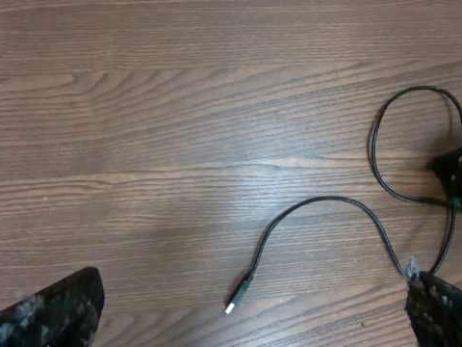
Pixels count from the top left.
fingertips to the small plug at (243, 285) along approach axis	0.194 m
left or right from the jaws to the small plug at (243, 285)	left
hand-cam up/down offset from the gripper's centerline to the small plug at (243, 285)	down: 0.199 m
